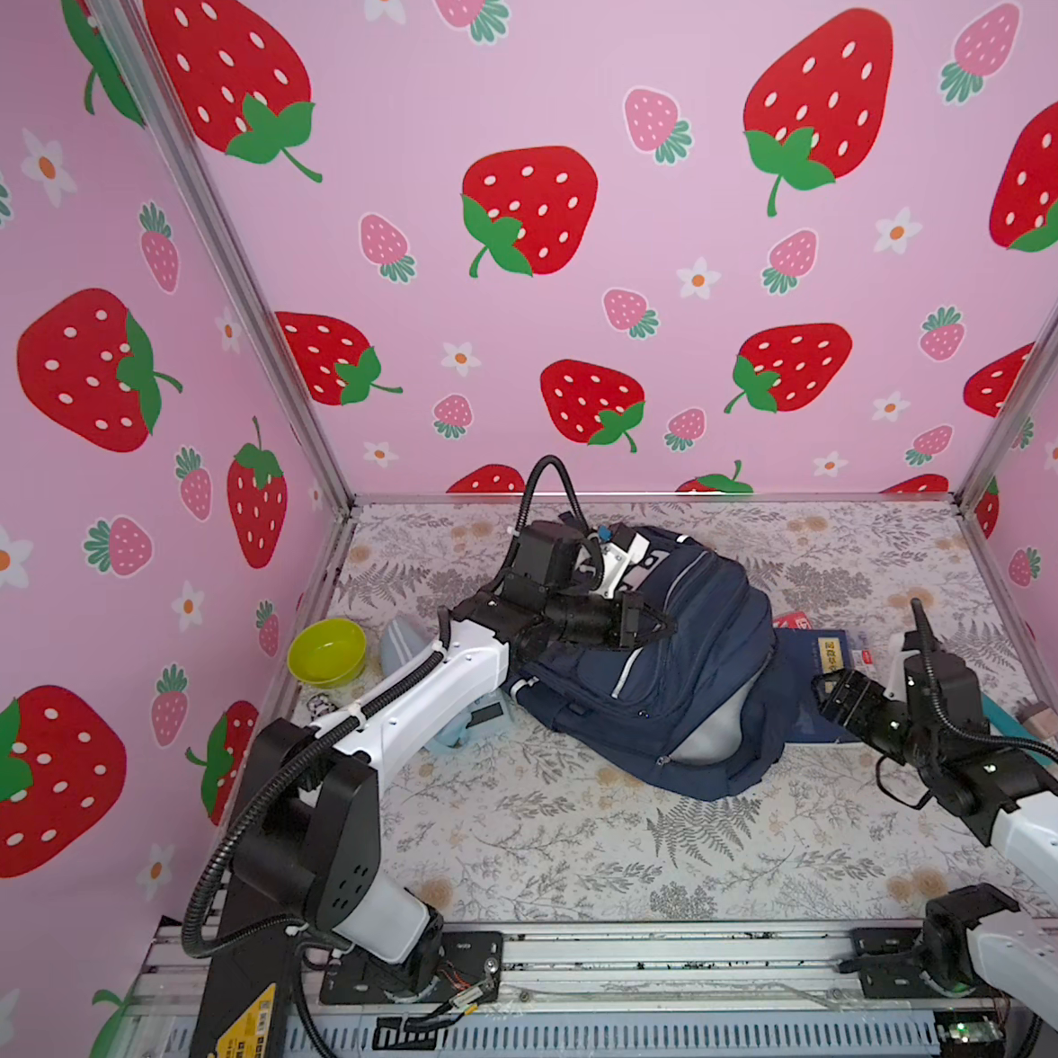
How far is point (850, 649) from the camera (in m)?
1.013
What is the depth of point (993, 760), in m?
0.599
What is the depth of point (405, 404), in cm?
112.3
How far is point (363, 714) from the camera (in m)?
0.491
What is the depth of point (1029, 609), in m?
1.115
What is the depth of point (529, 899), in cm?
80.6
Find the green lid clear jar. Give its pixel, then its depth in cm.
(327, 659), 100.9 cm
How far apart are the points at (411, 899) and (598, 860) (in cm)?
27.8
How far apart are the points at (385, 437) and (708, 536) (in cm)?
60.7
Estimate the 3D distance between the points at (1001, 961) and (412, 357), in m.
1.084
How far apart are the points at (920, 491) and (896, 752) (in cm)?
73.5
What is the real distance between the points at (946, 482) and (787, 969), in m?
0.920
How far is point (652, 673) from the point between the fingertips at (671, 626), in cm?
6.2
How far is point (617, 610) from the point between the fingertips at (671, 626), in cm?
10.6
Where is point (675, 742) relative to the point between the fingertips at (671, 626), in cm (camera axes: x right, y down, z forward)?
0.5, 14.3, 0.7
